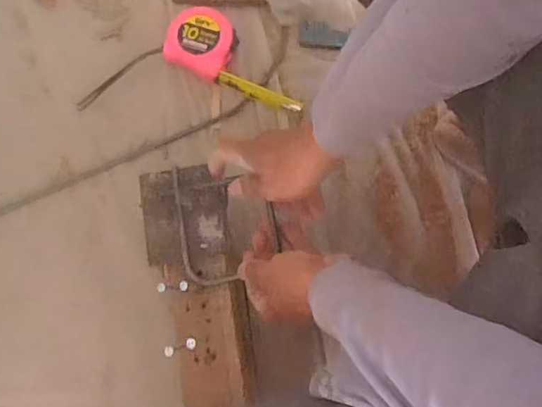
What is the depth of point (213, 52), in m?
0.658
